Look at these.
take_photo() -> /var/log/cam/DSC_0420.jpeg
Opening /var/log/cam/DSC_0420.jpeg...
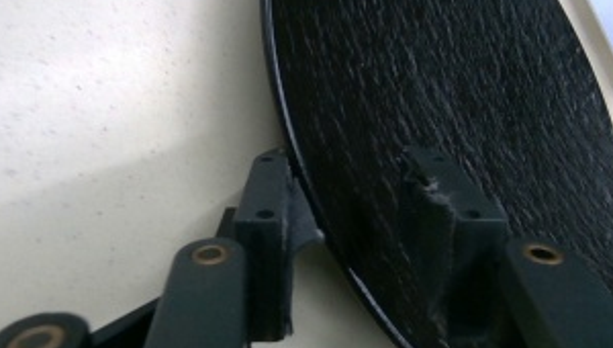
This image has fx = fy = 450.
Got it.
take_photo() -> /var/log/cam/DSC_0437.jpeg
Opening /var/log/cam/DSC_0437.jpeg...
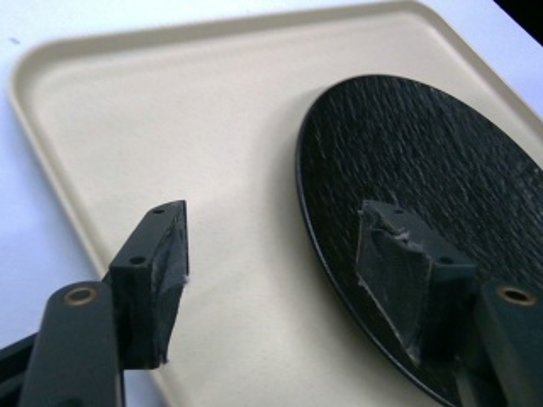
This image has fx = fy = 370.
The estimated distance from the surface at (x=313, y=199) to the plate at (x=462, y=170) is 0.13 m.
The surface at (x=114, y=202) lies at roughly 0.16 m from the camera.
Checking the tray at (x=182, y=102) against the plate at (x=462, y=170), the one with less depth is the tray.
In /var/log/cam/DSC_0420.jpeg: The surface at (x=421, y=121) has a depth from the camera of 0.16 m.
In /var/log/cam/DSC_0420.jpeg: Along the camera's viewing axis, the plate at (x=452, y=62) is 0.18 m out.
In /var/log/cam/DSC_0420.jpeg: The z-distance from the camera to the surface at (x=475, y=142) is 0.18 m.
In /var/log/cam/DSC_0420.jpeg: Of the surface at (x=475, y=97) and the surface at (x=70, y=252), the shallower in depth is the surface at (x=70, y=252).
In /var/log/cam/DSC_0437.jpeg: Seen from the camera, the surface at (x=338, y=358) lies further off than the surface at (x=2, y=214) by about 0.03 m.
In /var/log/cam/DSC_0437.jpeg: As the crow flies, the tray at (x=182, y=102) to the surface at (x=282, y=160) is 0.07 m.
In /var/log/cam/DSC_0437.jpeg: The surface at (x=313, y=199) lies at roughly 0.19 m from the camera.
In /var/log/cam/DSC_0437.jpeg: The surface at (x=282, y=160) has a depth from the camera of 0.22 m.
